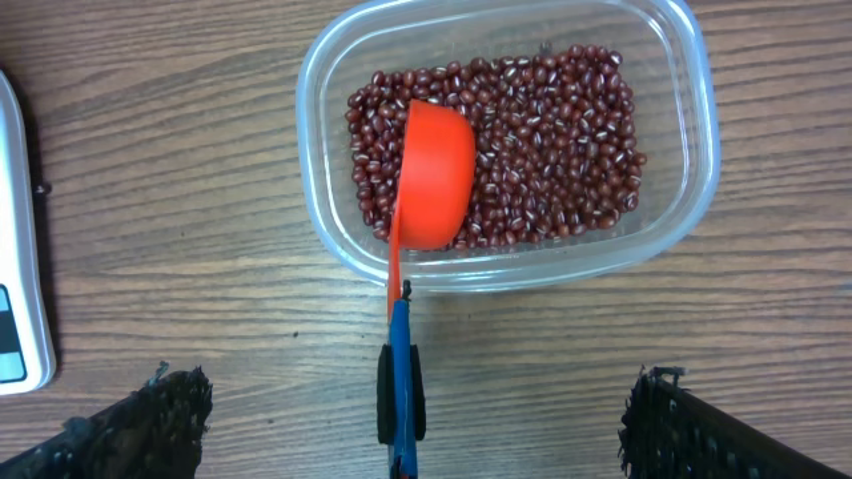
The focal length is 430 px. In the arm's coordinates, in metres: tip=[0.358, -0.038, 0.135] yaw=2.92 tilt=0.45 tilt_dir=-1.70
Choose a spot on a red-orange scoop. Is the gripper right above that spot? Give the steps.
Red-orange scoop: at (439, 152)
Going straight down, the gripper lands at: (426, 363)
Error right in the image ≈ 0.003 m
Error up in the image ≈ 0.068 m
Image right, in the arm's axes = (cos(yaw), sin(yaw)) = (cos(2.92), sin(2.92)) = (-0.976, 0.220)
Image up, in the arm's axes = (-sin(yaw), cos(yaw)) = (-0.220, -0.976)
Move = error right · image right + error up · image up = 0.003 · (-0.976, 0.220) + 0.068 · (-0.220, -0.976) = (-0.018, -0.066) m
Goal = tip + move = (0.358, -0.038) + (-0.018, -0.066) = (0.340, -0.104) m
Length of the move = √((-0.018)² + (-0.066)²) = 0.068 m
Lined up (within 0.02 m)? 0.068 ≥ 0.02, so no
